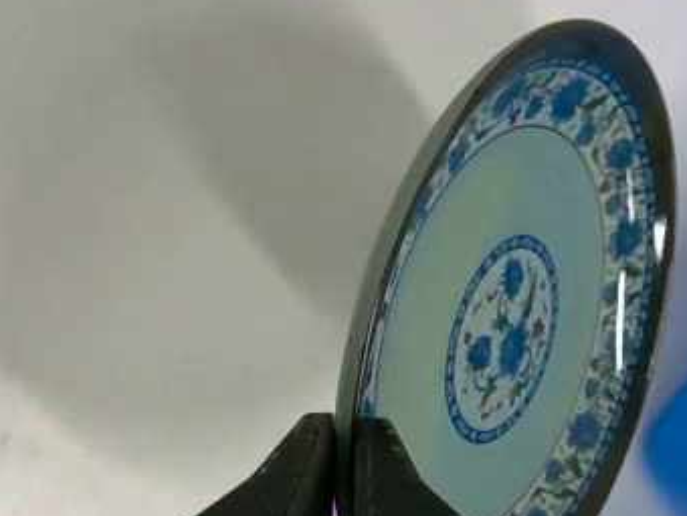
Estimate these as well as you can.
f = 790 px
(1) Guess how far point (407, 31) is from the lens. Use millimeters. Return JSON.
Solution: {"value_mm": 288}
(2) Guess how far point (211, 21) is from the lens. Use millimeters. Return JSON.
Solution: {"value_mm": 257}
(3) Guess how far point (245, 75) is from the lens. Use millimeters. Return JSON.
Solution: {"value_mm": 263}
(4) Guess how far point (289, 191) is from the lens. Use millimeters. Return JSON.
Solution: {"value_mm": 274}
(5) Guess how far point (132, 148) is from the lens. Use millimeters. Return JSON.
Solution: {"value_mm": 249}
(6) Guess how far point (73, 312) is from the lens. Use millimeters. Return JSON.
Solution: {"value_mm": 246}
